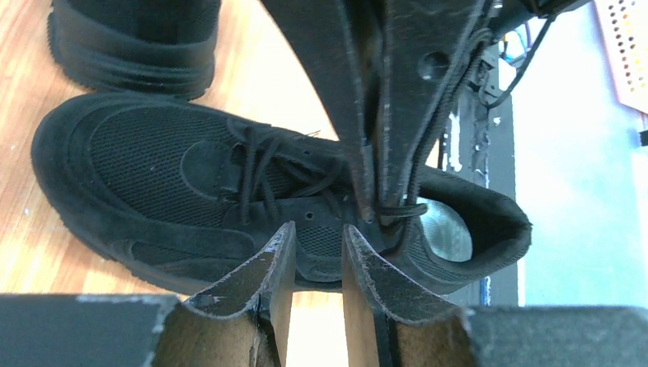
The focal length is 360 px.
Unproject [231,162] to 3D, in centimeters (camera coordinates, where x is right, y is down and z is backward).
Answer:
(-4.5, -1.0, -17.5)

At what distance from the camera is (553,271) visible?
0.420m

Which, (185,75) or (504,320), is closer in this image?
(504,320)

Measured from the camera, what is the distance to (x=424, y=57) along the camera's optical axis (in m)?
0.092

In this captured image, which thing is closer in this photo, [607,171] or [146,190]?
[146,190]

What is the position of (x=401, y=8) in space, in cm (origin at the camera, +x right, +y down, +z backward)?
(1.8, -3.9, -8.1)

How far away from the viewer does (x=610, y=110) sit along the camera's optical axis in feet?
2.029

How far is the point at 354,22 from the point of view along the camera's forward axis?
9.1 cm

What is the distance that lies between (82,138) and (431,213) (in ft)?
0.713

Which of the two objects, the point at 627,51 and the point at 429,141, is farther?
the point at 627,51

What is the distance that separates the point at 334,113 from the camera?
11.6cm

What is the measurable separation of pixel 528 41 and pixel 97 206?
55.7cm

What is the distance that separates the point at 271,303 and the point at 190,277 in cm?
12.9

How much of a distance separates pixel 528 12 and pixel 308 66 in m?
0.396

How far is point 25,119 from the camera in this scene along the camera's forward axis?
19.4cm

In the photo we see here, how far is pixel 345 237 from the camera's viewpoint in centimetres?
12.5

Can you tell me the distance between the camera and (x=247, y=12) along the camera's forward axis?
0.283 meters
